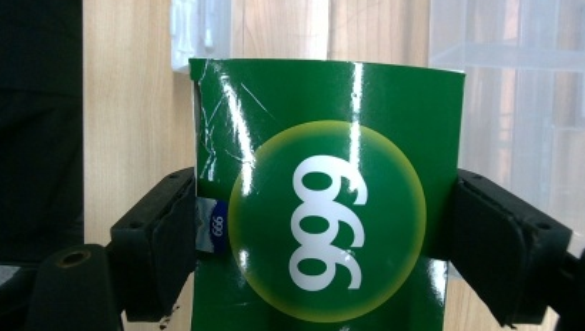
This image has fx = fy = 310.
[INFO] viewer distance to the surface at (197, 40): 7.7 in
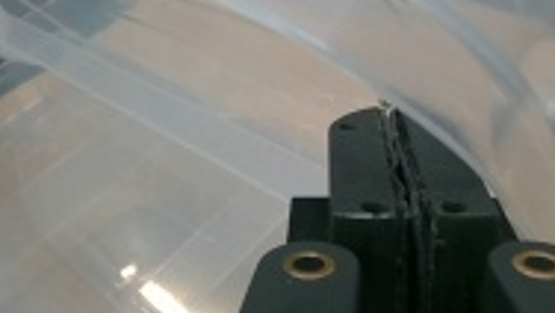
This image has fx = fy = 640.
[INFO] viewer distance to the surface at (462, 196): 3.3 in
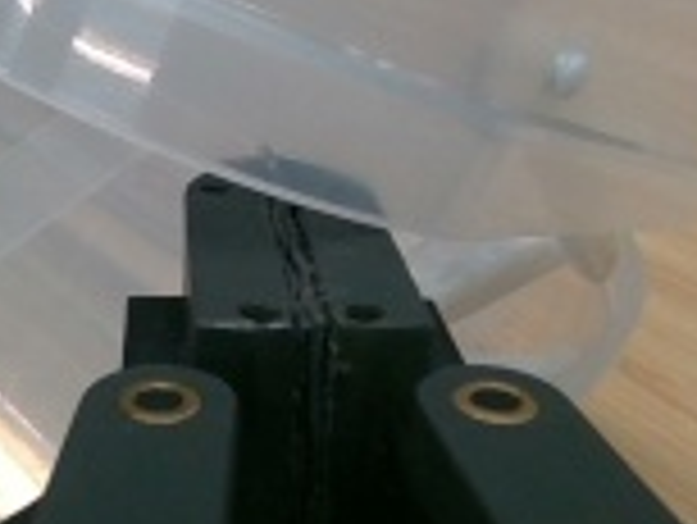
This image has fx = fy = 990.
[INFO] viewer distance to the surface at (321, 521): 3.4 in
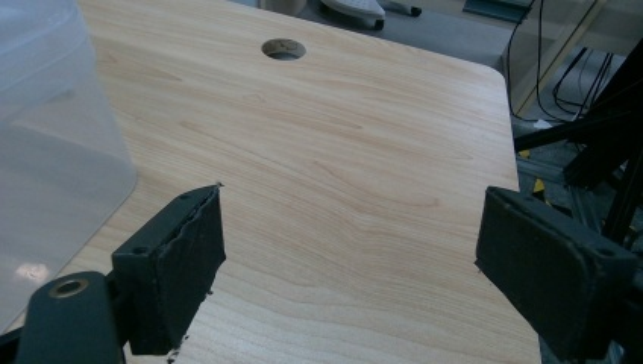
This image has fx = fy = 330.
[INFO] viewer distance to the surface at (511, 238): 3.2 in
